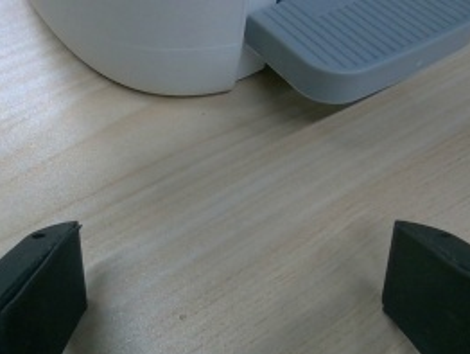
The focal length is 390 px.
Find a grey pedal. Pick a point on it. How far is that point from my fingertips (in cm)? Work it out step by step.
Where the fingertips would meet: pixel (237, 241), depth ≈ 11.4 cm
Grey pedal: pixel (363, 42), depth ≈ 11.0 cm
Forward = object depth - fingertip depth = 11.0 - 11.4 = -0.4 cm
Right of the fingertips ≈ 3.6 cm
Down from the fingertips ≈ -5.7 cm
Distance = √(forward² + right² + down²) = √((-0.4)² + 3.6² + (-5.7)²) = 6.8 cm
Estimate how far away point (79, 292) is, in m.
0.090
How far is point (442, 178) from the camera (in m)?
0.129
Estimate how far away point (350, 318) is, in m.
0.105
